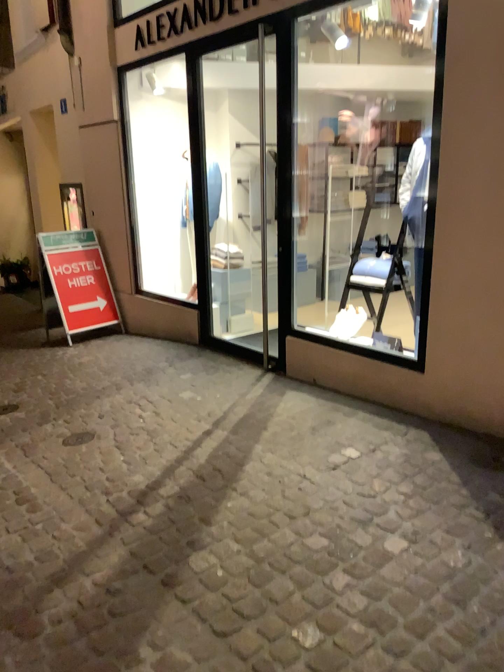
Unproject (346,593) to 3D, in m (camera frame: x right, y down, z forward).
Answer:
(0.33, 0.91, 1.92)

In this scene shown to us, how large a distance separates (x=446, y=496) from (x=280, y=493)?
2.42 ft

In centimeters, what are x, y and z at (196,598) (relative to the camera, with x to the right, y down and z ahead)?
(-19, 94, 194)

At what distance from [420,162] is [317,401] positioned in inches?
66.2

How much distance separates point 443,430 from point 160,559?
176cm

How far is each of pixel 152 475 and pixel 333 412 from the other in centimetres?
126

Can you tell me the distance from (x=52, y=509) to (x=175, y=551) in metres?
0.72

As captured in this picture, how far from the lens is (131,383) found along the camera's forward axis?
4.36 m

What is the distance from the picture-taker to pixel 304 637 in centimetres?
173

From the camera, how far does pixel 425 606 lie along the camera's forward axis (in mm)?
1827

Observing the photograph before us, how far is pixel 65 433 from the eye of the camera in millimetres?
3504

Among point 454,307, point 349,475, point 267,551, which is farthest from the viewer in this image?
point 454,307

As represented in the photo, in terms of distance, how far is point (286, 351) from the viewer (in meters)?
4.20

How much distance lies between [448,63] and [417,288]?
4.68 ft

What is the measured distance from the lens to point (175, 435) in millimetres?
3350

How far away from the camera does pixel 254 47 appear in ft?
12.5

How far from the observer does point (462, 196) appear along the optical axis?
115 inches

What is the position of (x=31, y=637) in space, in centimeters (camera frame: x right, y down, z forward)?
(-70, 99, 178)

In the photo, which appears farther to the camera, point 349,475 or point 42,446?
point 42,446

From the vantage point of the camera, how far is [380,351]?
3.56m

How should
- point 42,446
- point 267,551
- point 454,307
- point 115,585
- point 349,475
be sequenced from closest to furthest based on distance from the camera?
point 115,585 → point 267,551 → point 349,475 → point 454,307 → point 42,446

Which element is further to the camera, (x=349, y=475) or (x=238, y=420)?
(x=238, y=420)

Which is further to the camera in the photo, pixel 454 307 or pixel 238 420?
pixel 238 420
